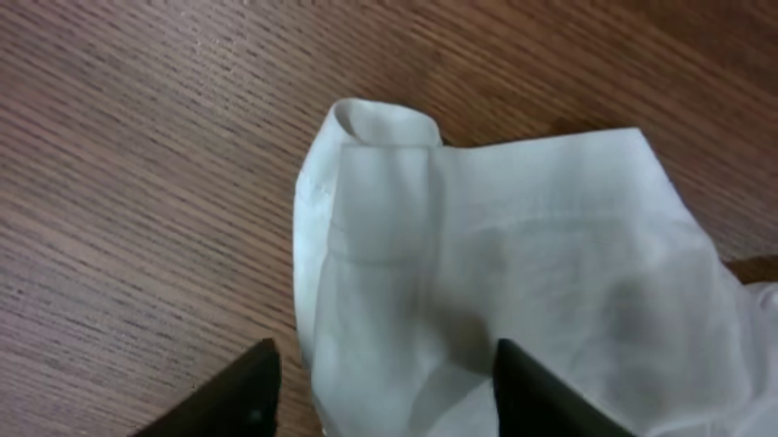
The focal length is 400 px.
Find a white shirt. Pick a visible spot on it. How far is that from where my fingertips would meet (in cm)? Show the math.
Where the fingertips would meet: pixel (385, 359), depth ≈ 9.5 cm
White shirt: pixel (488, 243), depth ≈ 10.6 cm
Ahead = object depth − fingertip depth = 10.6 − 9.5 = 1.1 cm
Right of the fingertips ≈ 2.7 cm
Down from the fingertips ≈ -2.7 cm
Total distance = √(ahead² + right² + down²) = √(1.1² + 2.7² + (-2.7)²) = 4.0 cm
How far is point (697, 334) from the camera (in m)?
0.113
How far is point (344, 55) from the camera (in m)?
0.101
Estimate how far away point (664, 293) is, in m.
0.110
